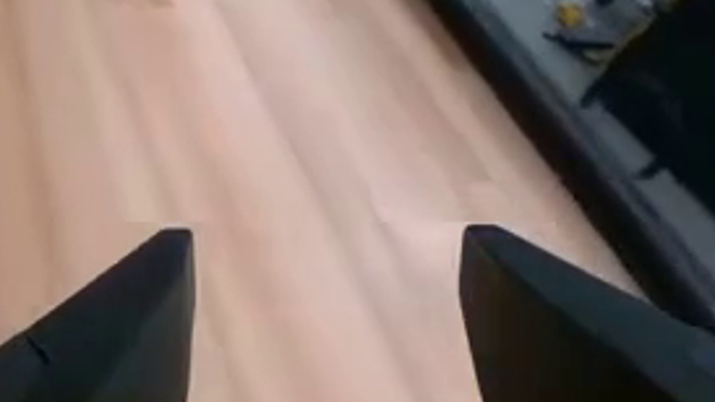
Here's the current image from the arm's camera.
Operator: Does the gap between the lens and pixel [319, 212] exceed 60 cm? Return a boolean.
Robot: False
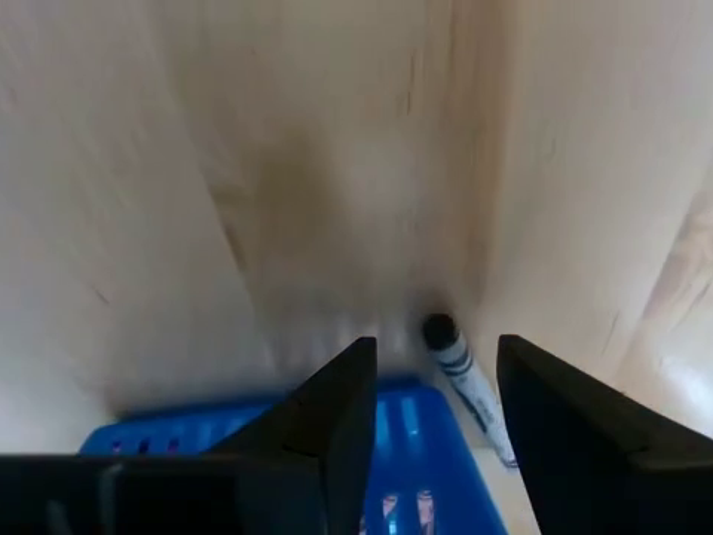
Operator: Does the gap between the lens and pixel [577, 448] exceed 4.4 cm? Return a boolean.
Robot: True
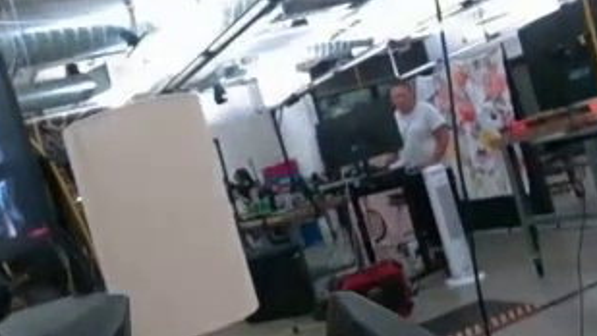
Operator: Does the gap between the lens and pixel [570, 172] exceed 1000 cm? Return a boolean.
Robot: False
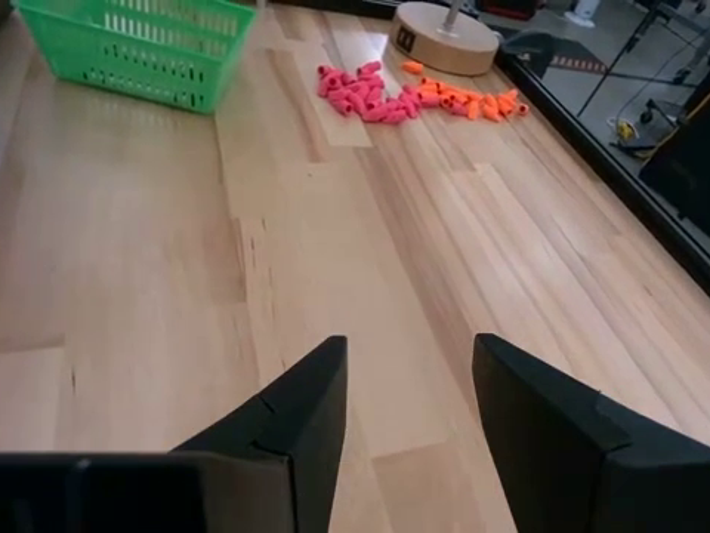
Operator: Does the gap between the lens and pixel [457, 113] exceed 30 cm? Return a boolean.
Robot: True
